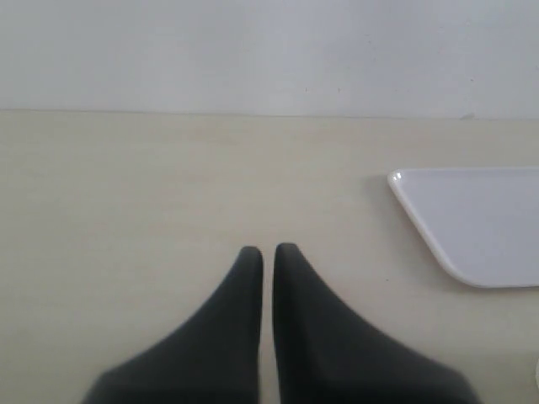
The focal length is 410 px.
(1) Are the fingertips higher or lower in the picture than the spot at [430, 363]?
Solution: Higher.
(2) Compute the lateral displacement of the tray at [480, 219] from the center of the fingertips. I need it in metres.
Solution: Right by 0.225 m.
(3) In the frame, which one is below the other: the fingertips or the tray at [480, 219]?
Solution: The fingertips.
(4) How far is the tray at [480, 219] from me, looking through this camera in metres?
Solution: Approximately 0.446 m.
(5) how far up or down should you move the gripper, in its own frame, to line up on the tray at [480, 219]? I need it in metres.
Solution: Down by 0.121 m.
